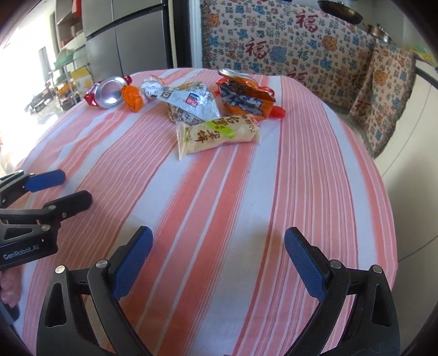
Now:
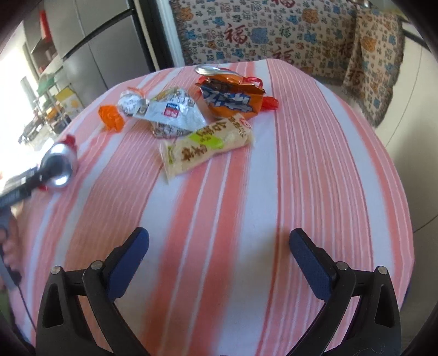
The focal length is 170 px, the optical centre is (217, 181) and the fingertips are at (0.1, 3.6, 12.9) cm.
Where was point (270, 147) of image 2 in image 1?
[272, 147]
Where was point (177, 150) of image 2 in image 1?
[193, 131]
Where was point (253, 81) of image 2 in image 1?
[267, 90]
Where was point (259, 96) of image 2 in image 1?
[270, 103]
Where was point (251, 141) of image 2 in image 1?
[257, 139]
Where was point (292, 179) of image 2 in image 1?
[289, 179]
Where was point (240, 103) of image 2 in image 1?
[252, 106]
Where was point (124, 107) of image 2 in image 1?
[146, 91]
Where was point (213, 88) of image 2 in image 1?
[231, 90]
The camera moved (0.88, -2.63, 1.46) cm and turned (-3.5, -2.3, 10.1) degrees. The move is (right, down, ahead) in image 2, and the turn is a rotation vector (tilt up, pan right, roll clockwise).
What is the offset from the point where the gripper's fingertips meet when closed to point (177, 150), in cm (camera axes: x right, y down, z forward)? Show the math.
Match in image 1: (193, 131)
Lens distortion: small
Without the rotation = (193, 131) rotated by (3.5, 2.3, -10.1) degrees = (190, 124)
Parallax in y = 124 - 150 = -26 px
Pixels from centre = 124 - 181 = -57 px
Depth = (focal length * move down - pixels from centre * move ahead) / parallax = (170 * (-2.63) - (-57) * 1.46) / (-26) = (-447.1 - (-83.22)) / (-26) = -363.88 / (-26) = 14.0 cm
Right of the camera = (x - centre x) * depth / focal length = (177 - 217) * 14.0 / 170 = -3.3 cm
Down from the camera = (y - centre y) * depth / focal length = (150 - 181) * 14.0 / 170 = -2.6 cm
From the fingertips = (right, down, depth) - fingertips = (-3.3, -2.6, 14.0) - (0.1, 3.6, 12.9) = (-3.4, -6.2, 1.1) cm
Would the fingertips close on that exact spot? no
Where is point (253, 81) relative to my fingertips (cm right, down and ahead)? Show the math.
Match in image 1: (267, 90)
Lens distortion: too large to triangulate
Depth by eye: about 18.6 cm
Right of the camera: about 4.7 cm
Down from the camera: about -12.8 cm
From the fingertips = (right, down, depth) - fingertips = (4.7, -12.8, 18.6) - (0.1, 3.6, 12.9) = (4.6, -16.4, 5.7) cm
Would the fingertips close on that exact spot? no
